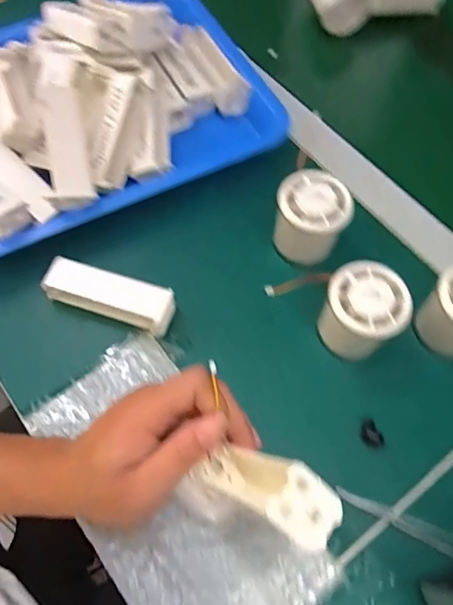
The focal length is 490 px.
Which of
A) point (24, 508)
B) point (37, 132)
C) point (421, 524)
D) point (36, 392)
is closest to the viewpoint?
point (24, 508)

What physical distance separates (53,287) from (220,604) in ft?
0.870

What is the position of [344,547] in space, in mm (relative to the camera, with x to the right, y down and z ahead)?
(81, 168, 338)

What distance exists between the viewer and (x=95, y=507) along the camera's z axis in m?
0.297

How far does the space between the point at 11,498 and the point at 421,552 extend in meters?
0.277

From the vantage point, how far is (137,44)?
49.1 centimetres

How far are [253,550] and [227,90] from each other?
41.1cm

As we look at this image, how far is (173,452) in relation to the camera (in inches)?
11.06

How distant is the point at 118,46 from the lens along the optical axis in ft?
1.548

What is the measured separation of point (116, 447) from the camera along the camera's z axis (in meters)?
0.285

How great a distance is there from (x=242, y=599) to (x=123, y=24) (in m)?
0.492

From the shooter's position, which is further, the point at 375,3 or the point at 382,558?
the point at 375,3

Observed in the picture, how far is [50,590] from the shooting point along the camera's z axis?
0.441 meters

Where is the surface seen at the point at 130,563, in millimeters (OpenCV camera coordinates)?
(-65, 175, 324)

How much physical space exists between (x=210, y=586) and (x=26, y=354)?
232mm

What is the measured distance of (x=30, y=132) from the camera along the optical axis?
430 millimetres

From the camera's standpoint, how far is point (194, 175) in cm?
45.3

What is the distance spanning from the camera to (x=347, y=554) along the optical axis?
337 millimetres

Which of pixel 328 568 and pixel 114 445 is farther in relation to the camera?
pixel 328 568

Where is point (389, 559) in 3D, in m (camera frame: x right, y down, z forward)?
(0.111, 0.176, 0.338)

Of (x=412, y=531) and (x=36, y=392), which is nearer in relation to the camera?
(x=412, y=531)

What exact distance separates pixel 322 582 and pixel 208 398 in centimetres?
15.8

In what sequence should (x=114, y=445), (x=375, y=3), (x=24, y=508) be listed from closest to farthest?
(x=114, y=445), (x=24, y=508), (x=375, y=3)
